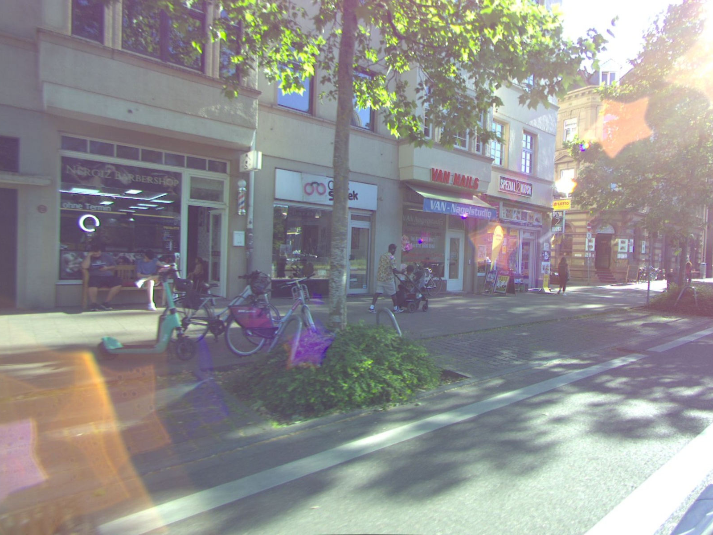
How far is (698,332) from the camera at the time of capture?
9.96m

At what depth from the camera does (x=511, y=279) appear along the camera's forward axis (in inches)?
658

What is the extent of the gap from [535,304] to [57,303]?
12628mm

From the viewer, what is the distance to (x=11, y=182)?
28.0ft

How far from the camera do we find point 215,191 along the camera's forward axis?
11.8m

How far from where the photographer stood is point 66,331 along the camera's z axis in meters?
6.99

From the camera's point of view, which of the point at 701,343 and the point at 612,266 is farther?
the point at 612,266

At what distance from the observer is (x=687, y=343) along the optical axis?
27.8ft

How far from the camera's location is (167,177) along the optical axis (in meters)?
10.3

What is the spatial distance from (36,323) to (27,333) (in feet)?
2.57

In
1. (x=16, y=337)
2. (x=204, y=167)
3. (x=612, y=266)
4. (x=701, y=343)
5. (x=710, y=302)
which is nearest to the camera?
(x=16, y=337)

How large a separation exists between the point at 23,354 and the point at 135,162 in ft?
17.2

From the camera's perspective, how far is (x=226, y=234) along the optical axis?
1113cm

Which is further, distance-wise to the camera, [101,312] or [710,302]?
[710,302]

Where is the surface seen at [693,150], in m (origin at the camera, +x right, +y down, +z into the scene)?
(10.42, -3.48, 13.31)

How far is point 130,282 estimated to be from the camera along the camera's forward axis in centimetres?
940

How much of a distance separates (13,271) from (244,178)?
16.5ft

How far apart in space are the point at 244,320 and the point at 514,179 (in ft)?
49.5

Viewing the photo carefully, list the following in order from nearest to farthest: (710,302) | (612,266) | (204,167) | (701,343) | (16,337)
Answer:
1. (16,337)
2. (701,343)
3. (204,167)
4. (710,302)
5. (612,266)

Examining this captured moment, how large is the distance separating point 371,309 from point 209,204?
4615mm

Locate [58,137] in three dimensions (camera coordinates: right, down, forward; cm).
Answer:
(-591, -250, 897)

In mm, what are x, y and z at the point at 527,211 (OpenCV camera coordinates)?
(7442, -2317, 18930)

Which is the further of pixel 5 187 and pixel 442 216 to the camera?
pixel 442 216
